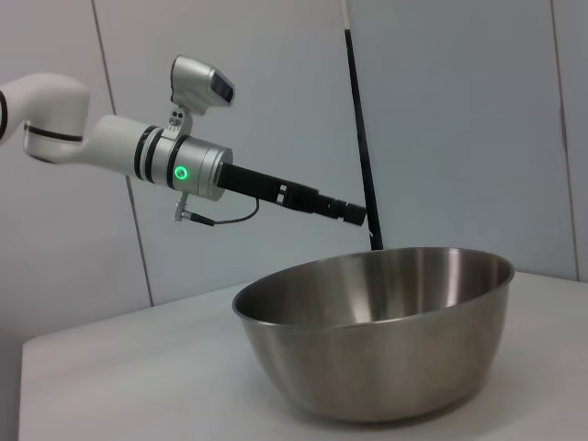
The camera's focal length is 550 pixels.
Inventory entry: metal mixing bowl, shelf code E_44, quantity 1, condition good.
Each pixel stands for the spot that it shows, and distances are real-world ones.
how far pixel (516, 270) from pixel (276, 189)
0.375 m.
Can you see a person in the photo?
No, nobody is visible.
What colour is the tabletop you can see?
The tabletop is white.
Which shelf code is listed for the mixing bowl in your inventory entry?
E_44
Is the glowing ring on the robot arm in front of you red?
No, it's green.
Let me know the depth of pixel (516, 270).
0.739 m.
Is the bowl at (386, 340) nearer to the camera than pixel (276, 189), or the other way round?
The bowl at (386, 340).
